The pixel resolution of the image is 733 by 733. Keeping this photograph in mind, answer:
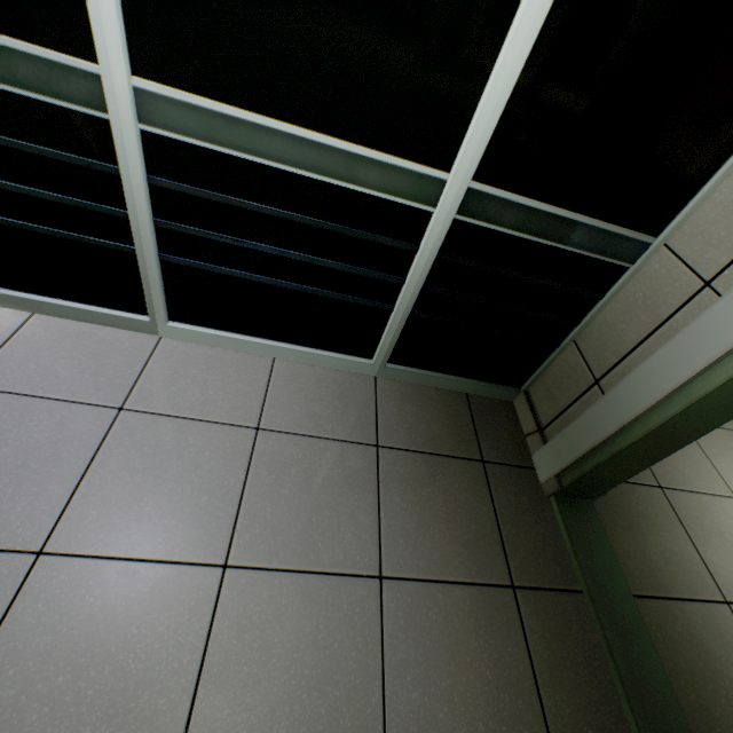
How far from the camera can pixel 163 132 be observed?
3.53ft

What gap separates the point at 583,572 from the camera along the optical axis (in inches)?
55.4

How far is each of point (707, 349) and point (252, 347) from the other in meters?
1.66

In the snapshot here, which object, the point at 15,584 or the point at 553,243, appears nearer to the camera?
the point at 15,584

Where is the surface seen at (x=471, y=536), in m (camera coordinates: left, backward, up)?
(-0.40, -1.41, -0.65)

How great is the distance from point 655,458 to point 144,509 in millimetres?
1811

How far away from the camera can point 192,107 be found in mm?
1032

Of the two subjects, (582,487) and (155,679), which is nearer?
(155,679)

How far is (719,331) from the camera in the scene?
1.07 metres

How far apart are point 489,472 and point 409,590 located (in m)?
0.64

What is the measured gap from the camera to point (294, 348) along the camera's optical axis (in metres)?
1.70

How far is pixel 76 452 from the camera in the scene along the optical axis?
1229mm

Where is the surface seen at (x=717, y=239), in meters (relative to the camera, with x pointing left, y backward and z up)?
(-1.10, -1.15, 0.40)

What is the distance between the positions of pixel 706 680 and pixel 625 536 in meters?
0.48

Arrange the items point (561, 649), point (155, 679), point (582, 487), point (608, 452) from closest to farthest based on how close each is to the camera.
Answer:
point (155, 679)
point (561, 649)
point (608, 452)
point (582, 487)

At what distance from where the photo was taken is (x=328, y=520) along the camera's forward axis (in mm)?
1304

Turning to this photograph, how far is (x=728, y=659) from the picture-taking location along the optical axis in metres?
1.36

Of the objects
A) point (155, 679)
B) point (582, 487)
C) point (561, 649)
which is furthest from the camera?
point (582, 487)

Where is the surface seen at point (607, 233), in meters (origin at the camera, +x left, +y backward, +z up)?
(-0.86, -1.31, 0.48)

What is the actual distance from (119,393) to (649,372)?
193cm

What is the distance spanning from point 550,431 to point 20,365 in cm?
220

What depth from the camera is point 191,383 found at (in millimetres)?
1527

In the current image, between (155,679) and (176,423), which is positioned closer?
(155,679)
